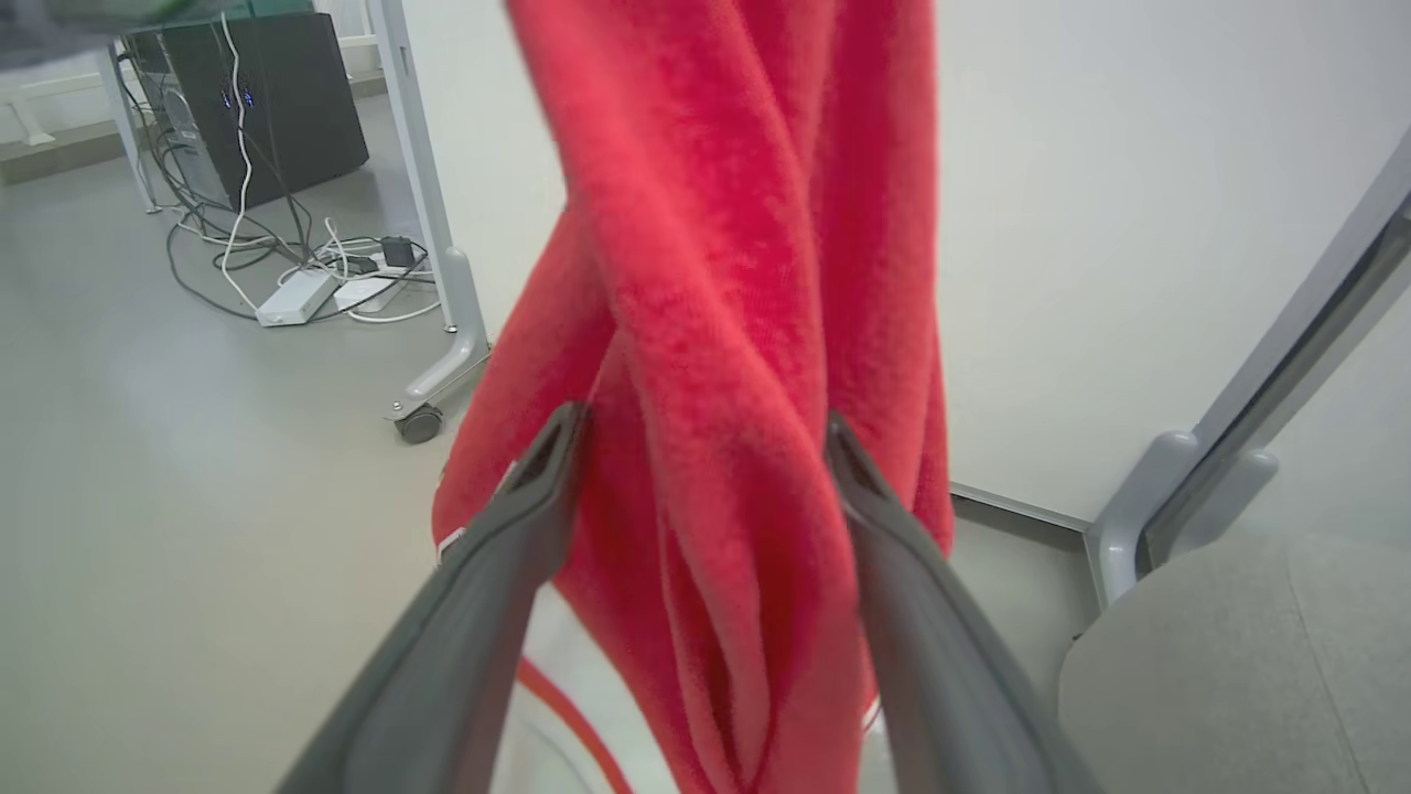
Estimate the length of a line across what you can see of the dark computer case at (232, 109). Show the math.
Physical span ≈ 50.9 cm
Edge pixels: (159, 129), (346, 78)
Span in the image = sqrt((346 - 159)^2 + (129 - 78)^2) = 194 px
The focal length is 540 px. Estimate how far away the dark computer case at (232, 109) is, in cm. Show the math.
Distance from the camera = focal length * physical span / span in the image = 540 * 50.9 / 194 = 141.7 cm
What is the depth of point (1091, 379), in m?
0.55
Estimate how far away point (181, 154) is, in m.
1.33
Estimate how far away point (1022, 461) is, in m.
0.64
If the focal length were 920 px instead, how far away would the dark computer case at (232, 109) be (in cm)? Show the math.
Distance from the camera = focal length * physical span / span in the image = 920 * 50.9 / 194 = 241.4 cm
